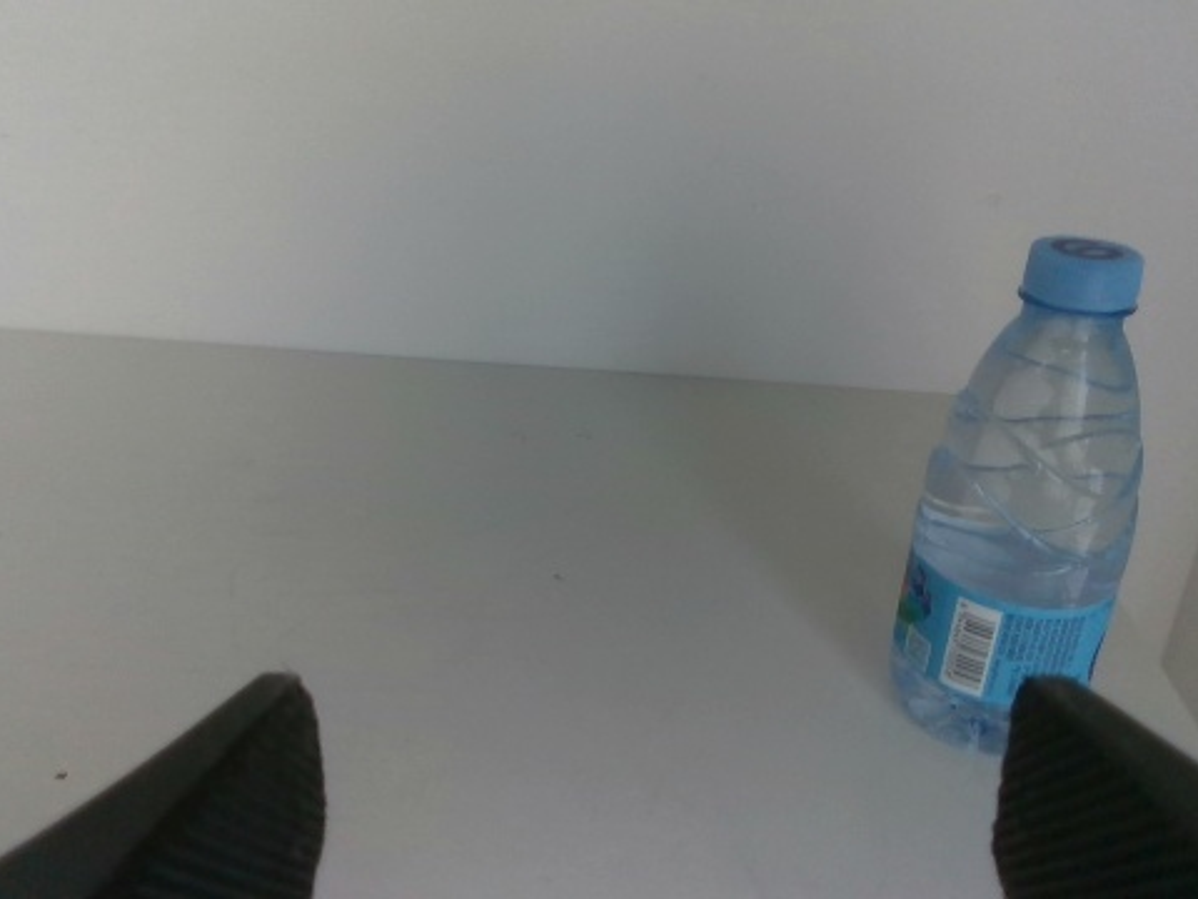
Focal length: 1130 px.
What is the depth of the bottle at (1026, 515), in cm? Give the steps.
Actual size ~ 16.4 cm
Opposite edges: (969, 745), (1095, 241)
Size in the image = sqrt((1095 - 969)**2 + (745 - 241)**2) = 520 px
Depth = focal length * actual size / size in the image = 1130 * 16.4 / 520 = 35.6 cm
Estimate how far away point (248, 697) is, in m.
0.107
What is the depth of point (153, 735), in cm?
36.1
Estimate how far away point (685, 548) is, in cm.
48.5
